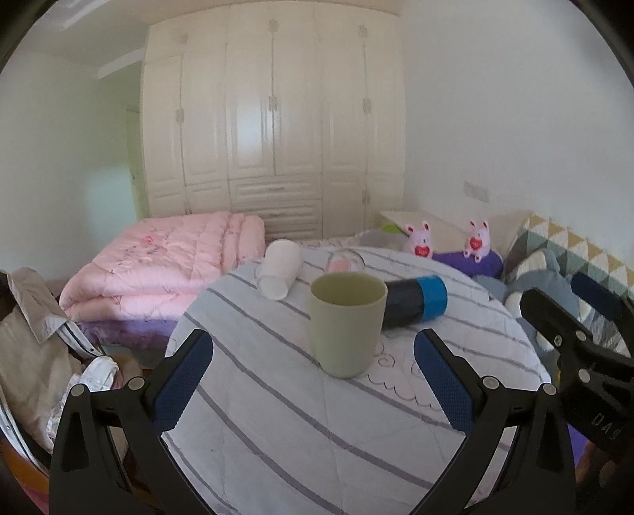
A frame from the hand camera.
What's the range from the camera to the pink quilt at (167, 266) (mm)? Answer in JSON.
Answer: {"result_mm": 833}
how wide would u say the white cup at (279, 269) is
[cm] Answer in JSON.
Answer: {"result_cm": 6.3}
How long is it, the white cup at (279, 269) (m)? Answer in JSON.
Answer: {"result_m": 0.110}
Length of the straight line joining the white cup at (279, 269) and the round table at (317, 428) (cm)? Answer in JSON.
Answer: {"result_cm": 24.7}
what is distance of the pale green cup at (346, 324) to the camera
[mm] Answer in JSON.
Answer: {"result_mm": 214}
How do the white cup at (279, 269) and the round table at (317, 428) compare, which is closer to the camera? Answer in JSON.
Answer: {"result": "round table"}
